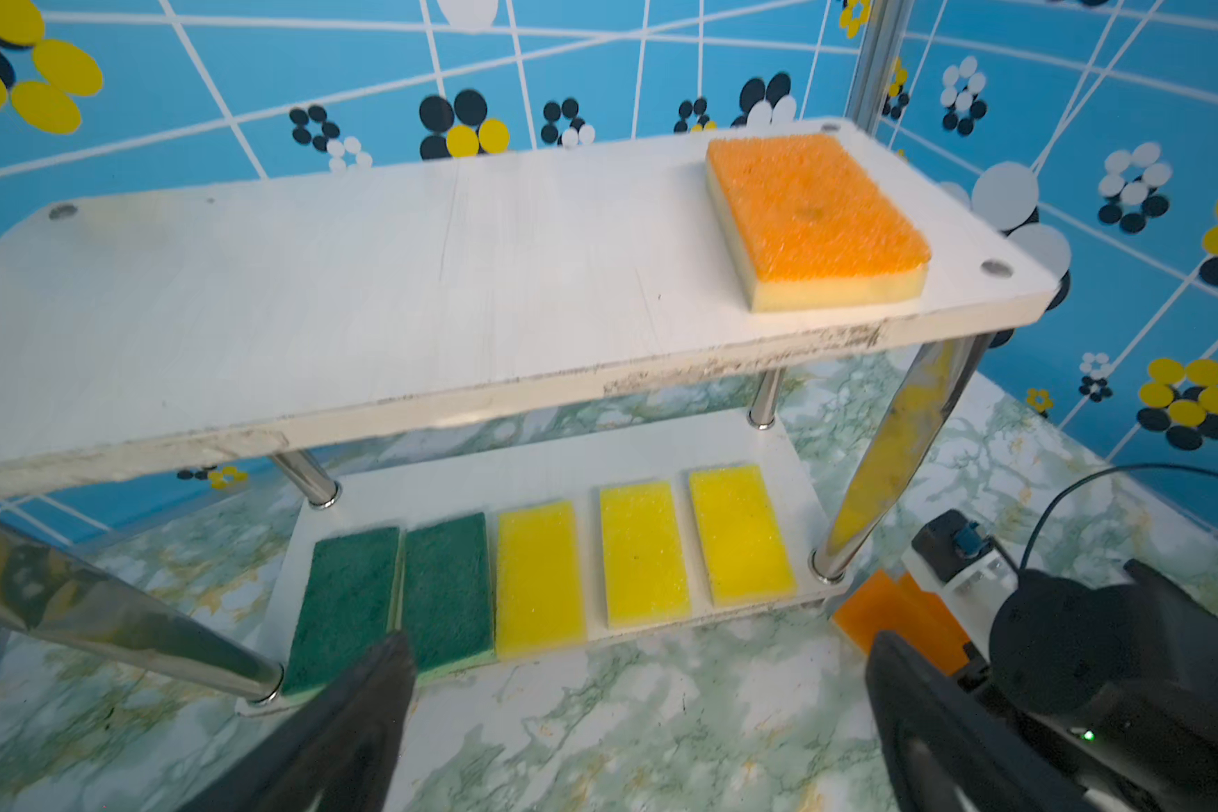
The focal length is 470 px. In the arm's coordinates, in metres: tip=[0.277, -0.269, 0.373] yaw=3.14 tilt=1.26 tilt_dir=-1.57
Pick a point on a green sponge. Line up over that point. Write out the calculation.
Green sponge: pixel (447, 566)
Spot straight below the gripper: (633, 685)
Gap right in the image ≈ -0.162 m
Gap up in the image ≈ 0.156 m
Image right, in the arm's axes = (cos(yaw), sin(yaw)) = (cos(3.14), sin(3.14)) = (-1.000, 0.002)
Image up, in the arm's axes = (-sin(yaw), cos(yaw)) = (-0.002, -1.000)
Move = gap right × image right + gap up × image up = -0.162 × (-1.000, 0.002) + 0.156 × (-0.002, -1.000) = (0.162, -0.156) m
Goal = tip + move = (0.277, -0.269) + (0.162, -0.156) = (0.439, -0.425) m
Distance to move = √(0.162² + (-0.156)²) = 0.225 m
Lined up already (within 0.02 m)? 0.225 ≥ 0.02, so no
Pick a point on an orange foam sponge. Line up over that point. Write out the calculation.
Orange foam sponge: pixel (822, 241)
Spot straight below the gripper: (633, 685)
Gap right in the image ≈ 0.078 m
Gap up in the image ≈ 0.140 m
Image right, in the arm's axes = (cos(yaw), sin(yaw)) = (cos(3.14), sin(3.14)) = (-1.000, 0.002)
Image up, in the arm's axes = (-sin(yaw), cos(yaw)) = (-0.002, -1.000)
Move = gap right × image right + gap up × image up = 0.078 × (-1.000, 0.002) + 0.140 × (-0.002, -1.000) = (-0.078, -0.140) m
Goal = tip + move = (0.277, -0.269) + (-0.078, -0.140) = (0.199, -0.409) m
Distance to move = √((-0.078)² + (-0.140)²) = 0.160 m
Lined up already (within 0.02 m)? 0.160 ≥ 0.02, so no
